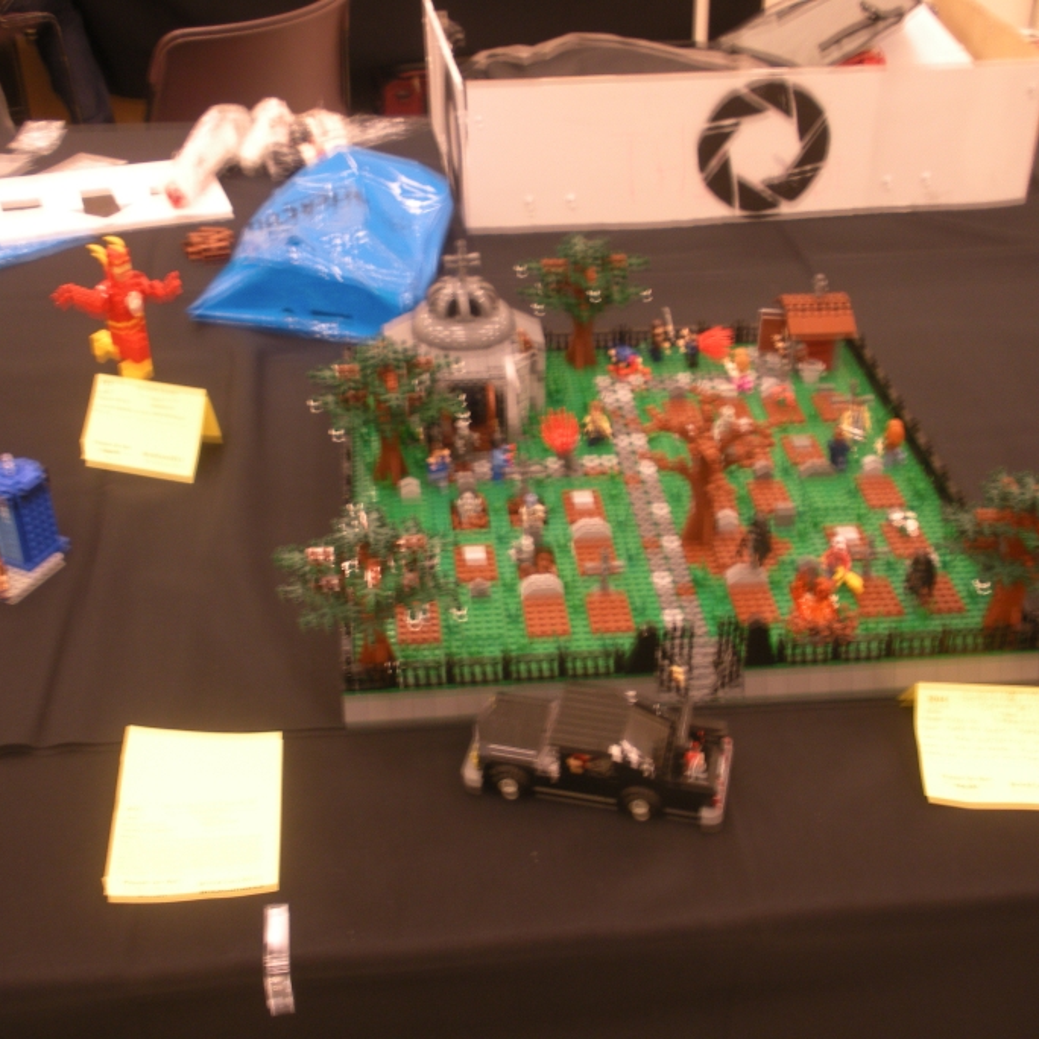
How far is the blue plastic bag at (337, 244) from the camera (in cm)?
166.8
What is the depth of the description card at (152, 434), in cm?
132.3
